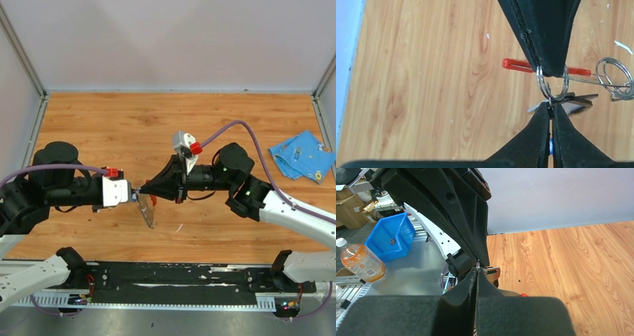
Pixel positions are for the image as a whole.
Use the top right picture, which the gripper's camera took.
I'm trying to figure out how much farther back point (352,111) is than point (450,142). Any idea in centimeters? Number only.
16.0
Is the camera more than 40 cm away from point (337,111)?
Yes
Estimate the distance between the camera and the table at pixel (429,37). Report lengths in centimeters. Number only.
64.8
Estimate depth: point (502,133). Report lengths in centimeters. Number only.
52.1
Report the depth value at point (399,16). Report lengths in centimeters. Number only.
70.5
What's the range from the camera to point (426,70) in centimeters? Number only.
63.8
